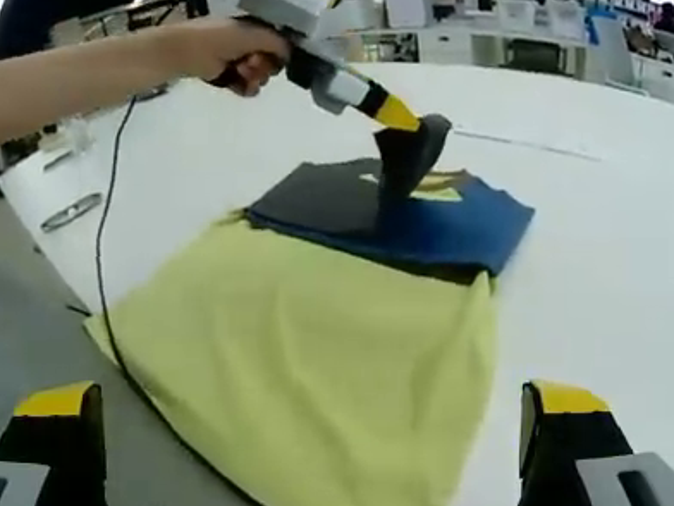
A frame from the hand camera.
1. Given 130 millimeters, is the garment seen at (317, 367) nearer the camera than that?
Nope
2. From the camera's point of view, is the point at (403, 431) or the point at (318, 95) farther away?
point at (318, 95)
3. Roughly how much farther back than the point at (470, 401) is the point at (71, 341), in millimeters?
87
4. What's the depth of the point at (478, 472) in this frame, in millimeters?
184
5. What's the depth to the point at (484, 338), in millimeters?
254
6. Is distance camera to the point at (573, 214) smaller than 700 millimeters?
Yep
